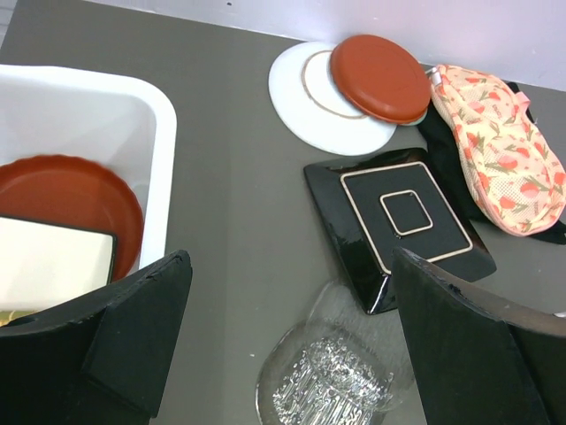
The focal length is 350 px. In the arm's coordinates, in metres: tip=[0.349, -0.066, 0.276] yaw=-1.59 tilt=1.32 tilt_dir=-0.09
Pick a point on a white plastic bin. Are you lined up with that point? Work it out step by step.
White plastic bin: pixel (115, 121)
Spot straight below the gripper: (230, 328)
Gap right in the picture ≈ -0.129 m
Gap up in the picture ≈ 0.164 m
Picture right, in the arm's axes = (cos(yaw), sin(yaw)) = (cos(-1.59), sin(-1.59)) = (-0.019, -1.000)
Picture up, in the arm's axes = (-sin(yaw), cos(yaw)) = (1.000, -0.019)
Move = gap right × picture right + gap up × picture up = -0.129 × (-0.019, -1.000) + 0.164 × (1.000, -0.019) = (0.166, 0.126) m
Target = tip + move = (0.349, -0.066) + (0.166, 0.126) = (0.515, 0.060) m
Distance to move = √(0.166² + 0.126²) = 0.208 m
Lined up (within 0.02 m)? 0.208 ≥ 0.02, so no
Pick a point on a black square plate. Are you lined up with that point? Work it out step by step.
Black square plate: pixel (382, 203)
Spot straight below the gripper: (230, 328)
Gap right in the picture ≈ 0.179 m
Gap up in the picture ≈ 0.154 m
Picture right, in the arm's axes = (cos(yaw), sin(yaw)) = (cos(-1.59), sin(-1.59)) = (-0.019, -1.000)
Picture up, in the arm's axes = (-sin(yaw), cos(yaw)) = (1.000, -0.019)
Move = gap right × picture right + gap up × picture up = 0.179 × (-0.019, -1.000) + 0.154 × (1.000, -0.019) = (0.151, -0.182) m
Target = tip + move = (0.349, -0.066) + (0.151, -0.182) = (0.500, -0.248) m
Distance to move = √(0.151² + (-0.182)²) = 0.236 m
Lined up (within 0.02 m)? 0.236 ≥ 0.02, so no
